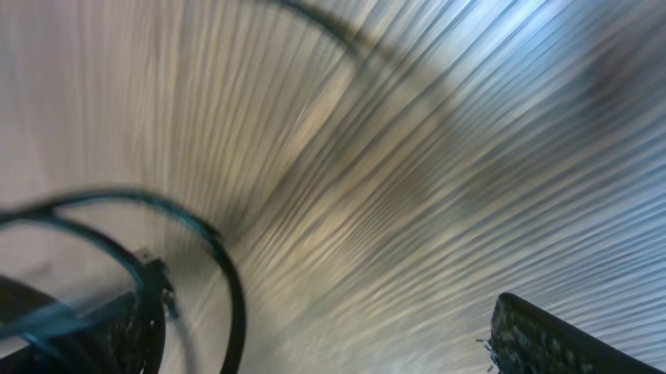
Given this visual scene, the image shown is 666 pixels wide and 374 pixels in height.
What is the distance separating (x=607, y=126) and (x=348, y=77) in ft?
0.30

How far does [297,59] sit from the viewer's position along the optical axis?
0.15m

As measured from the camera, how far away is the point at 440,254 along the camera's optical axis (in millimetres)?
150

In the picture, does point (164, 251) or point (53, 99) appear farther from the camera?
point (53, 99)

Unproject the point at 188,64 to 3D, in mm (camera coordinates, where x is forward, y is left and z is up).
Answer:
(200, 84, 72)

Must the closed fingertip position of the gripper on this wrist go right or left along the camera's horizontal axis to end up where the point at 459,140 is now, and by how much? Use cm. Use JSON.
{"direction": "right", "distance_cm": 4.9}

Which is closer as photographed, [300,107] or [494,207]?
[494,207]

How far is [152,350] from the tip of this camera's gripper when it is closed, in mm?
48

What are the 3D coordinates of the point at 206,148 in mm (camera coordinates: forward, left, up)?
(221, 81, 24)

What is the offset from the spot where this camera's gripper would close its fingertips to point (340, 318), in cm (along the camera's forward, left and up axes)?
(11.3, -0.7, -4.7)

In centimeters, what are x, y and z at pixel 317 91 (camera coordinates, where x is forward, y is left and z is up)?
(15.5, 0.6, 4.3)

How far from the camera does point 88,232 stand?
17.46 inches

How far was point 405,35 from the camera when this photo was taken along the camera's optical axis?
12.4 centimetres

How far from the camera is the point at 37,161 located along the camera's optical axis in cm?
45.9

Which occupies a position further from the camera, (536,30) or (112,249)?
(112,249)

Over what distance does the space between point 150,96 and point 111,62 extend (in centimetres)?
4.9

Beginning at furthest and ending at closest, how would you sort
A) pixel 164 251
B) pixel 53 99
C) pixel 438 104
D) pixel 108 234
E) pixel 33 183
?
1. pixel 33 183
2. pixel 108 234
3. pixel 53 99
4. pixel 164 251
5. pixel 438 104

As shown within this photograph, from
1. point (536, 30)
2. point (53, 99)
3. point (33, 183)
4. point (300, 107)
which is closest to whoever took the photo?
point (536, 30)

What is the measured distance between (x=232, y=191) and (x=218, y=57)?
0.273ft

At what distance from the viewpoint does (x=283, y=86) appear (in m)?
0.17

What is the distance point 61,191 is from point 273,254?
15.47 inches

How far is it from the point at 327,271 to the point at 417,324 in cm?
5.7

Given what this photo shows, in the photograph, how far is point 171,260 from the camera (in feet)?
1.05

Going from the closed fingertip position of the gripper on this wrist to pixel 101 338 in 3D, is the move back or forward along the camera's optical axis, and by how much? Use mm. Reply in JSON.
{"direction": "back", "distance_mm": 26}

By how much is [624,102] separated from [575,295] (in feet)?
0.23

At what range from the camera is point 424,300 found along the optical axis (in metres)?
0.17

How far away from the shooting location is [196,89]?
0.20 m
